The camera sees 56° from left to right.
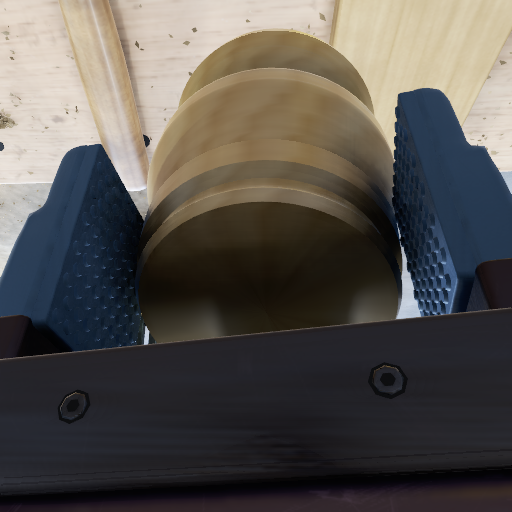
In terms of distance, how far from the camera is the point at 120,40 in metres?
0.316

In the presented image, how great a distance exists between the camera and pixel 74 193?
0.110m

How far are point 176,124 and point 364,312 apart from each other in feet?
0.240

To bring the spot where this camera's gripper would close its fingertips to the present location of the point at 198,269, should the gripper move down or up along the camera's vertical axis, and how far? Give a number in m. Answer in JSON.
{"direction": "down", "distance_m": 0.024}

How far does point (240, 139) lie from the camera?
0.118 m

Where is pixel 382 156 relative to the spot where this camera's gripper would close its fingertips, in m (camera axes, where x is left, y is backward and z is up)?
(-0.035, -0.005, 0.006)

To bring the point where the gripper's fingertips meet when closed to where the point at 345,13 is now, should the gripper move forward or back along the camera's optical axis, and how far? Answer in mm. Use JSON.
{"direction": "forward", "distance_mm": 155}

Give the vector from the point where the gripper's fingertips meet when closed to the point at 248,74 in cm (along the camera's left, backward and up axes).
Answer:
(0.2, -0.6, 3.0)

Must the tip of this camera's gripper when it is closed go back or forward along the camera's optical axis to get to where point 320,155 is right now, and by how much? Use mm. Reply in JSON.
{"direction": "back", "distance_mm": 19}

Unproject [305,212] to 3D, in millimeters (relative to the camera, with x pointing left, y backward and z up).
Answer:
(-10, -99, 9)

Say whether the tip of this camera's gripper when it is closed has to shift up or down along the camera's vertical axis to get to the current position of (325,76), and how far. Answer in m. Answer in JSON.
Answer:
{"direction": "up", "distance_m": 0.042}

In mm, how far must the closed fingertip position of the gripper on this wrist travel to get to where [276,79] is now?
27

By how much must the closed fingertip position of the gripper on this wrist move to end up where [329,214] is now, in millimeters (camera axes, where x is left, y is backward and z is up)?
(-15, 31, -13)

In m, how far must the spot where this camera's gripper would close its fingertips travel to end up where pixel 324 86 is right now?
0.032

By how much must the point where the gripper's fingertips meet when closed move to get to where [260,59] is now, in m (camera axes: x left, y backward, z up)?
(-0.001, -0.039, 0.047)

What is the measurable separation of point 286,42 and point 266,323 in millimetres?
105

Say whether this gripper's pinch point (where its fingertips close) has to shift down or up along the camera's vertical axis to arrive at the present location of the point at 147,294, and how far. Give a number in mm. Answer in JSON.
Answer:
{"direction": "down", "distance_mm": 30}

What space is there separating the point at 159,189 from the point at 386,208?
56 millimetres

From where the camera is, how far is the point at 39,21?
0.303 meters

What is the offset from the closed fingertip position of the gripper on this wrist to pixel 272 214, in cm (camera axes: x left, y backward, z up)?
(-0.3, 3.0, -1.3)
